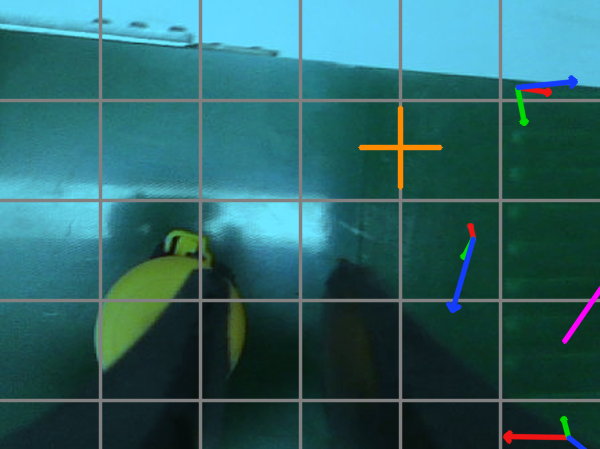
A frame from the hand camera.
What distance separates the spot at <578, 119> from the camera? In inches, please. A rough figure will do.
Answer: The estimated depth of the spot at <578, 119> from the camera is 10 inches.
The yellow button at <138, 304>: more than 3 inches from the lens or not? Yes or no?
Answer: Yes
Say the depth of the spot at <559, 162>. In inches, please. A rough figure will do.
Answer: The spot at <559, 162> appears at a camera distance of 10 inches.
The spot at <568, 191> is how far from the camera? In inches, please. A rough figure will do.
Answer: The estimated depth of the spot at <568, 191> from the camera is 10 inches.
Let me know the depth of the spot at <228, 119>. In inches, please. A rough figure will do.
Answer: The camera is separated from the spot at <228, 119> by 10 inches.
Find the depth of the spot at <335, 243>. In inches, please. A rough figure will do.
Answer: From where the picture was taken, the spot at <335, 243> is about 10 inches away.
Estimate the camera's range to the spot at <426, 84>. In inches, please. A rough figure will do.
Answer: Relative to the camera, the spot at <426, 84> sits at a depth of 10 inches.
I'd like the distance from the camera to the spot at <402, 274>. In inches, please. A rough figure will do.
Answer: The spot at <402, 274> has a depth from the camera of 10 inches.
